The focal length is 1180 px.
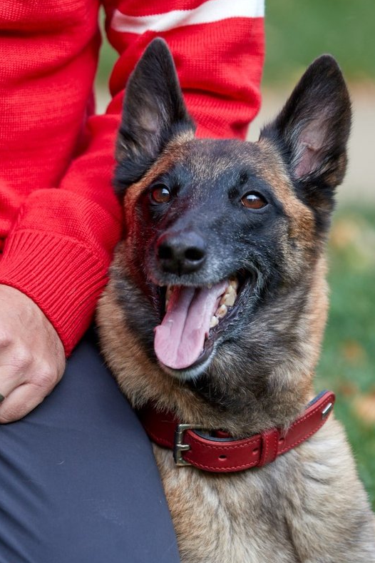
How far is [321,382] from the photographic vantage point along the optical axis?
4.30 m

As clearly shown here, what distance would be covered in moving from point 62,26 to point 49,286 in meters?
0.59

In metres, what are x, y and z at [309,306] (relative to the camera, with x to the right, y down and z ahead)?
(0.27, 0.05, 2.56)

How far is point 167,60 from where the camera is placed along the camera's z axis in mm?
2500

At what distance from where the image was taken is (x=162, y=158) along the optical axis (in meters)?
2.59

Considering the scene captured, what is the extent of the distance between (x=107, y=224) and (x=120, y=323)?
0.74 ft

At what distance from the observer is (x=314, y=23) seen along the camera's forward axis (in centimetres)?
1107

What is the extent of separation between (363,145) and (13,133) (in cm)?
639

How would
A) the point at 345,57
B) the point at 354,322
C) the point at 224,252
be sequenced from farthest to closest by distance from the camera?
the point at 345,57 → the point at 354,322 → the point at 224,252

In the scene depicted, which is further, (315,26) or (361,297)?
(315,26)

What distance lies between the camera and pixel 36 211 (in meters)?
2.47

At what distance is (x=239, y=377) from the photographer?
2452 mm

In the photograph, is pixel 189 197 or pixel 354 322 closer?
pixel 189 197

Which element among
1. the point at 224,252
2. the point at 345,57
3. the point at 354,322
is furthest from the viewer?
the point at 345,57

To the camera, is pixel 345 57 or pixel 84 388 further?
pixel 345 57

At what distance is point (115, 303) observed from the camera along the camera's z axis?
2.49m

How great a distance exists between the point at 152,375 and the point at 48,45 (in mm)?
740

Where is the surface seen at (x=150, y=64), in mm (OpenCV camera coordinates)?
(-79, -469, 2538)

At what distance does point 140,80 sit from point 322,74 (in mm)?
400

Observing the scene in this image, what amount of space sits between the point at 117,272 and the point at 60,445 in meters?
0.42

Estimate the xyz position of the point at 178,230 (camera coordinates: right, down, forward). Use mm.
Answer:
(-17, -99, 2275)

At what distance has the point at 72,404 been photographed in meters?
2.37

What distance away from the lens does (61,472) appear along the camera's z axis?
7.41 feet
